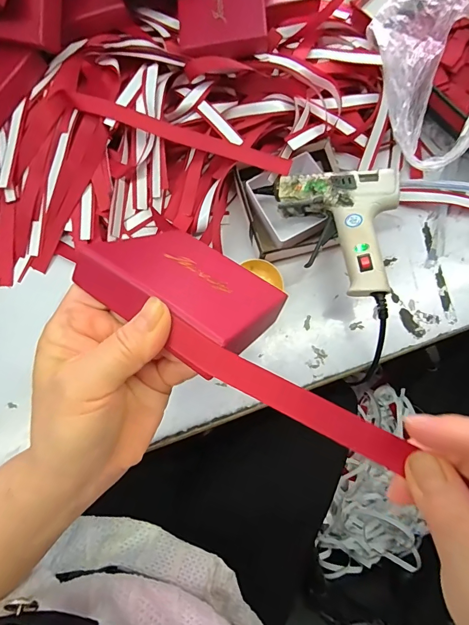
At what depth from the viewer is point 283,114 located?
37.3cm

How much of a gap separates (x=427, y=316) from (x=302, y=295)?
12.5cm

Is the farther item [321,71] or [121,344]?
[321,71]

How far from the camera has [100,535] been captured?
352 millimetres

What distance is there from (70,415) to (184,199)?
28.3 cm

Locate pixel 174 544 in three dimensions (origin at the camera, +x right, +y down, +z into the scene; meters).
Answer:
(-0.057, 0.221, 0.358)

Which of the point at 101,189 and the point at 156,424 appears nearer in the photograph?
the point at 156,424

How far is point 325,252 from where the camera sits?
391mm

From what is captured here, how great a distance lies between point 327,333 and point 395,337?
66mm

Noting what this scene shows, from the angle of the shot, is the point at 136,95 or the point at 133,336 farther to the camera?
the point at 136,95

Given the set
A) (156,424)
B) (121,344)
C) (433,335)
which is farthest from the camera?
(433,335)

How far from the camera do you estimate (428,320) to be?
37.5 cm

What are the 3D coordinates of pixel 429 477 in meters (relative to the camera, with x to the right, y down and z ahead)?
(0.078, 0.066, 0.151)

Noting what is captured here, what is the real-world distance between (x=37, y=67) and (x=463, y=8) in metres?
0.401

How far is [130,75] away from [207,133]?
0.325 ft

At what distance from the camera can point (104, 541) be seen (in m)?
0.353

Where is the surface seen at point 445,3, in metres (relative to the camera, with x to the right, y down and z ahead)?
(0.174, -0.254, 0.309)

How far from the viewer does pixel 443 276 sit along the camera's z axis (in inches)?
15.24

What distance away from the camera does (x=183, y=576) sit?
1.107 ft

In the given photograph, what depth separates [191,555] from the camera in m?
0.352

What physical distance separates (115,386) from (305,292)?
0.845 feet

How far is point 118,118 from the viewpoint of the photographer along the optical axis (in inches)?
14.53

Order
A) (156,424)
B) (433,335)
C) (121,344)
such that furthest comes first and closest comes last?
(433,335) > (156,424) > (121,344)
